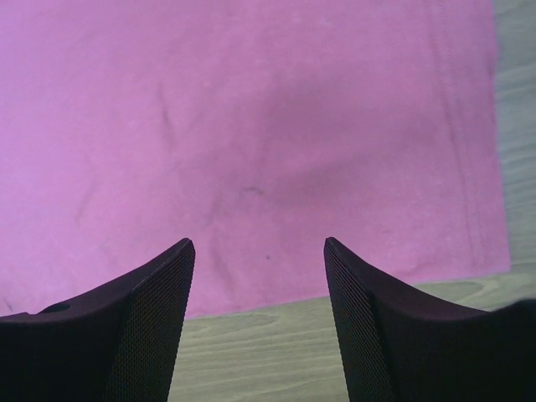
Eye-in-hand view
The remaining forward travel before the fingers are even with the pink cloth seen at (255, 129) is 3.6in.
